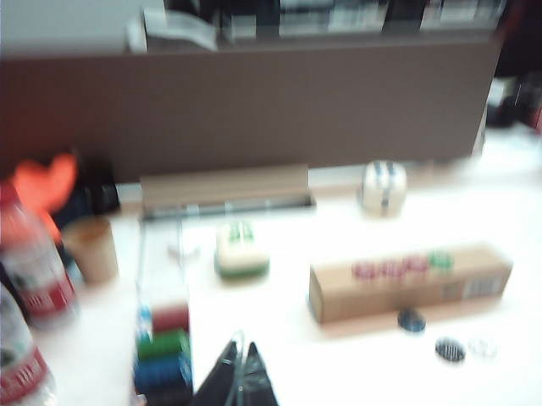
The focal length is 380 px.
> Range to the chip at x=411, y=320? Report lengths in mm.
556 millimetres
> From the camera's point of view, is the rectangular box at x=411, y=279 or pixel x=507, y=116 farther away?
pixel x=507, y=116
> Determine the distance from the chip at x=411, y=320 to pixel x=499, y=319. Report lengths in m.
0.126 metres
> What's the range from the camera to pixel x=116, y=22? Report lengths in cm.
141.2 centimetres
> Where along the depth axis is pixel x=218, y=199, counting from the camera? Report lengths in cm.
86.5 centimetres
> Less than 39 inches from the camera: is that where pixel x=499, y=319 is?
yes
